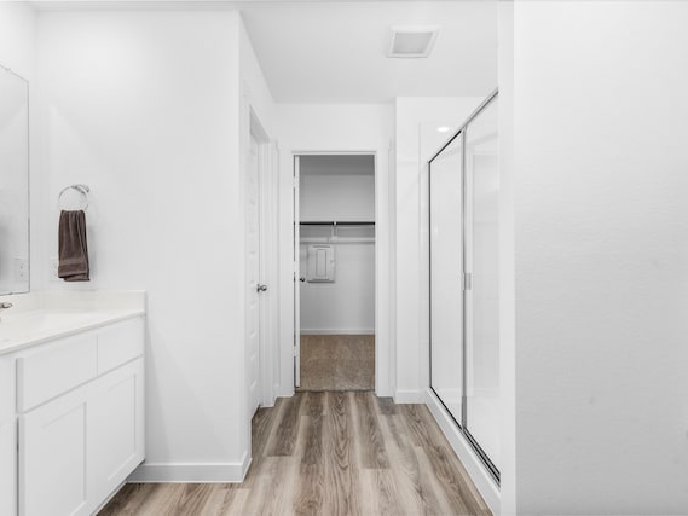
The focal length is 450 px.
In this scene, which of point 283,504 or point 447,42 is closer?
point 283,504

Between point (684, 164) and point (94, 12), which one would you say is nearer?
point (684, 164)

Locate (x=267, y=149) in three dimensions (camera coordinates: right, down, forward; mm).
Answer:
(-595, -849, 3542)

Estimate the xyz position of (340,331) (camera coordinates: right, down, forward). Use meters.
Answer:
(-0.06, 1.13, 6.95)

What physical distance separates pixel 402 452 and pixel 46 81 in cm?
279

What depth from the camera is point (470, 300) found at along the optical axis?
8.54ft

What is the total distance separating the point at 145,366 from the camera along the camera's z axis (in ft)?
7.55

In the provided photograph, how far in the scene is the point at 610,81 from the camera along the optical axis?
131cm

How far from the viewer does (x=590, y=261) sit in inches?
51.6

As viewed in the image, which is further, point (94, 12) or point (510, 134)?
point (94, 12)

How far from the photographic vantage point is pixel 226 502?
6.99 feet

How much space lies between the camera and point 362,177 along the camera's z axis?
22.5 feet

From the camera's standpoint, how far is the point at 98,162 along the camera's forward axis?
2.30 m

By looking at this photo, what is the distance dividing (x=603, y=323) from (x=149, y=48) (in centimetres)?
237

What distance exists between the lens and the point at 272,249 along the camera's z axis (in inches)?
145

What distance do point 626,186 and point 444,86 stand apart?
8.06 ft

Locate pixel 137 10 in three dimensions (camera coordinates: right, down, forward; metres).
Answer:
(-1.05, -1.26, 2.30)

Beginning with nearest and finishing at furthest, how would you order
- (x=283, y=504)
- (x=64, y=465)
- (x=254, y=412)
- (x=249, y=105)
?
(x=64, y=465)
(x=283, y=504)
(x=249, y=105)
(x=254, y=412)

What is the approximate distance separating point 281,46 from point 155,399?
216 centimetres

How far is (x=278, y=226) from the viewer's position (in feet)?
12.4

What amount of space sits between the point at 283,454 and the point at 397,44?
99.9 inches

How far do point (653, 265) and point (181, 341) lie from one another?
203 centimetres

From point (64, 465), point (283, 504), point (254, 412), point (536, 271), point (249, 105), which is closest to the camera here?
point (536, 271)
